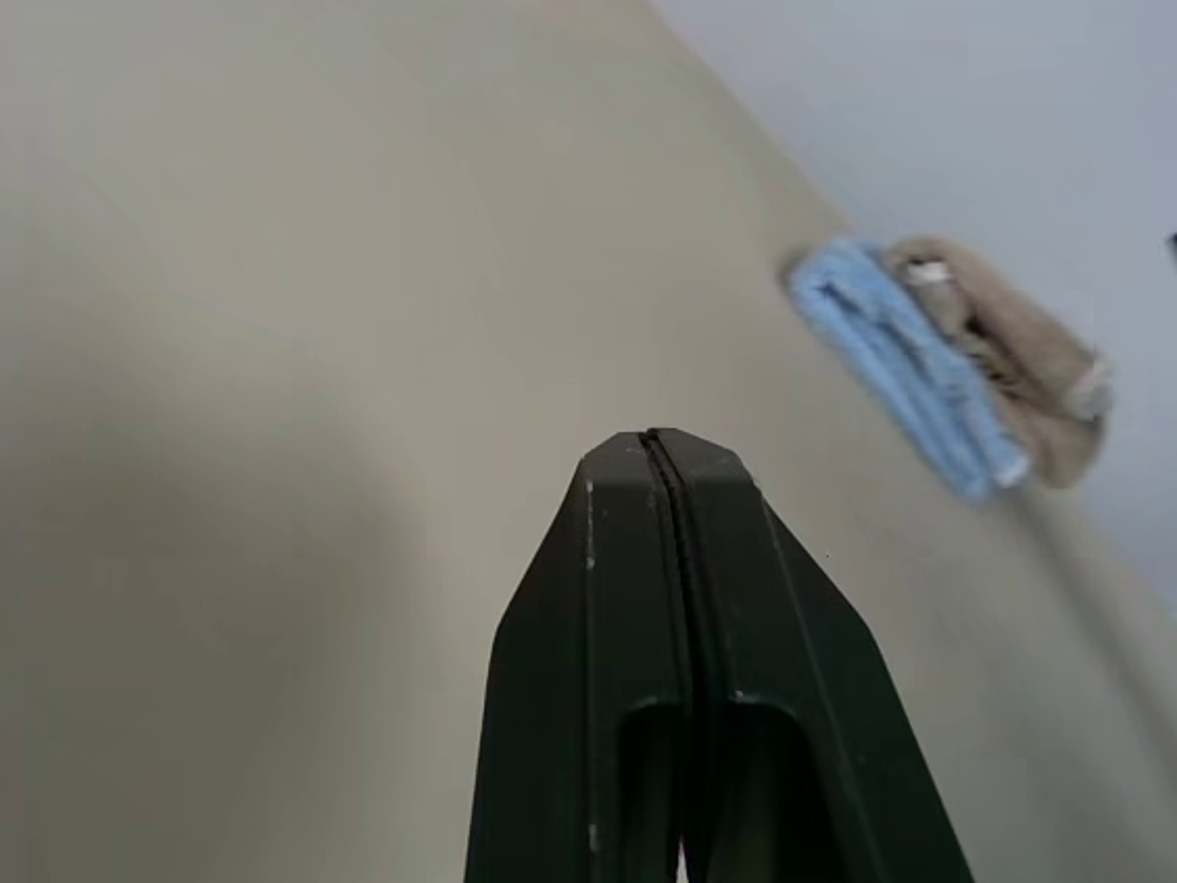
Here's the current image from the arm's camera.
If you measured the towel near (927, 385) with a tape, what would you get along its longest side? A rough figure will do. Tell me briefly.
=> About 17 cm.
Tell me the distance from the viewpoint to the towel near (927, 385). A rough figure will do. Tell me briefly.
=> Its depth is about 48 cm.
